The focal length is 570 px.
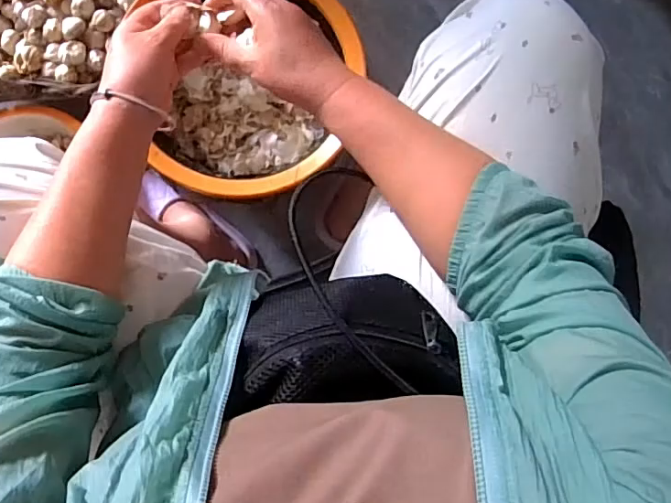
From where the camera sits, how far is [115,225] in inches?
15.07

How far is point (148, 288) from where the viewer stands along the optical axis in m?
0.434

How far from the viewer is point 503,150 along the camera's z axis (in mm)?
419

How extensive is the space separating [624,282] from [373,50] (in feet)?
1.910

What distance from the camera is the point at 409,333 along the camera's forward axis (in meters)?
0.384

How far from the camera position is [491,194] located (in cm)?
37.0

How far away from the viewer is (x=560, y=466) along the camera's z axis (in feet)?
0.674

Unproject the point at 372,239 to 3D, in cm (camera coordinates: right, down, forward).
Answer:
(3.2, -1.1, 47.9)

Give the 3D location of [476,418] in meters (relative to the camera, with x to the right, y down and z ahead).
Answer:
(0.070, 0.074, 0.251)

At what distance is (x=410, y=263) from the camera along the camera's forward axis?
456 millimetres

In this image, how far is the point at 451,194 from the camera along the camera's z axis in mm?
393

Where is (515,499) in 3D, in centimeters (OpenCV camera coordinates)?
(7.9, 9.3, 20.3)

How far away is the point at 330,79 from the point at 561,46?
0.187 m

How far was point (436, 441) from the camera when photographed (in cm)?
25.6
